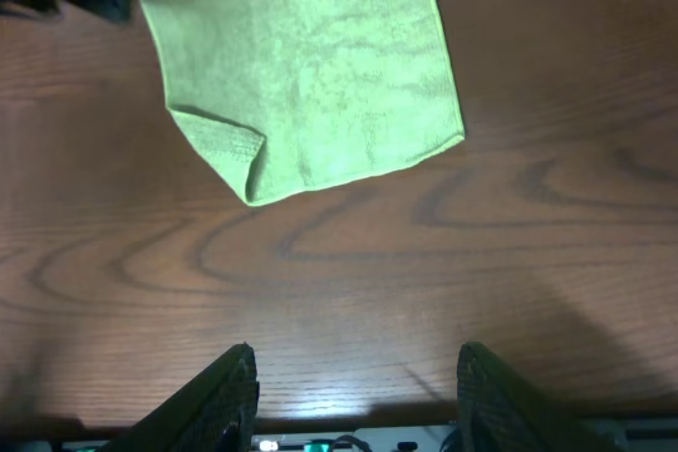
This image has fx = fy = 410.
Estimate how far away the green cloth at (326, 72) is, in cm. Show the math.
True size ~ 28.7 cm
Opposite edges: (170, 110), (445, 44)
Size in pixels = sqrt((445 - 170)**2 + (110 - 44)**2) = 283 px
Distance = focal length * true size / size in pixels = 410 * 28.7 / 283 = 41.6 cm
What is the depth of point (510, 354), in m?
0.336
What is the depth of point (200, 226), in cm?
41.9
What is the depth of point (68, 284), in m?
0.447
